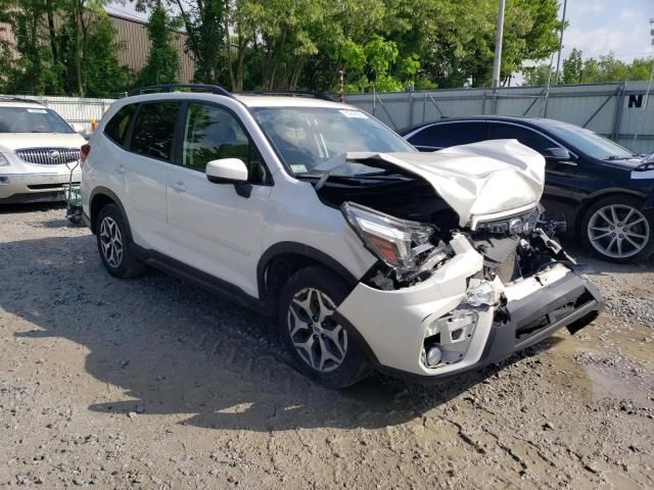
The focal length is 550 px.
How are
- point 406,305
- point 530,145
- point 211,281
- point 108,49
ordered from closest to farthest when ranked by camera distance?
point 406,305 → point 211,281 → point 530,145 → point 108,49

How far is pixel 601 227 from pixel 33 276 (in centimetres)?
638

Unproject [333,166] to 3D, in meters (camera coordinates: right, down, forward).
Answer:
(0.04, -0.46, 3.27)

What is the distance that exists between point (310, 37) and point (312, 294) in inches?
906

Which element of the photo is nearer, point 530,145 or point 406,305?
point 406,305

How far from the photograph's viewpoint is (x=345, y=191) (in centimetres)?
342

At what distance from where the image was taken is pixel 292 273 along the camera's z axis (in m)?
3.71

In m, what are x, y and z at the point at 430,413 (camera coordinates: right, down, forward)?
(0.61, 1.00, 3.26)

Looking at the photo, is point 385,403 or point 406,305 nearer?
point 406,305

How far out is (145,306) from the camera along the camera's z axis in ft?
16.2

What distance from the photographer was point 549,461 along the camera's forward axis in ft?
9.29

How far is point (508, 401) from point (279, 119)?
8.14ft

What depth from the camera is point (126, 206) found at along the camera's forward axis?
517 centimetres

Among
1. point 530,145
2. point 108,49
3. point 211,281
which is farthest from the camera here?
point 108,49

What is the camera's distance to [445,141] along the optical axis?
8094 mm

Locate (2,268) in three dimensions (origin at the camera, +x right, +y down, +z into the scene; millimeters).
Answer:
(-3485, 258, 5953)

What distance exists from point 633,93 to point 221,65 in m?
18.9

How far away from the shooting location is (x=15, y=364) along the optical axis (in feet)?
12.7

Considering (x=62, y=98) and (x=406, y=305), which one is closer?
(x=406, y=305)

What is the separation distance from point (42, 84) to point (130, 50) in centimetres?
1050

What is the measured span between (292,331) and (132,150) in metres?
2.64

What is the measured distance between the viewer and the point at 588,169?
259 inches

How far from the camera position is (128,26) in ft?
115
